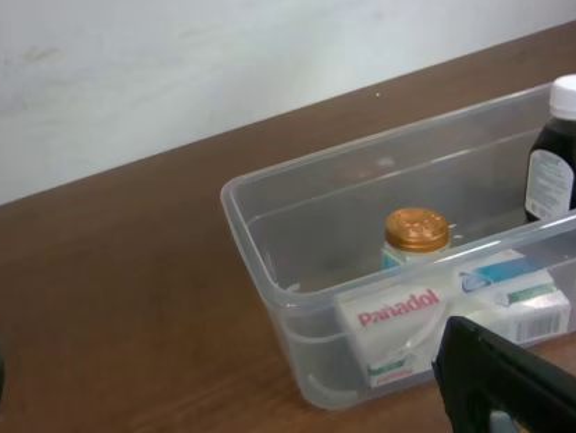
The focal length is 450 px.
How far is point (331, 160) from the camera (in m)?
0.30
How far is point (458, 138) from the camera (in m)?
0.32
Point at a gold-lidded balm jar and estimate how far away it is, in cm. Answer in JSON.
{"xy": [419, 237], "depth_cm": 28.8}
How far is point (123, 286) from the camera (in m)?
0.40
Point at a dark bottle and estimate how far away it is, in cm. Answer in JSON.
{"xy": [571, 155], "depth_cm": 29.1}
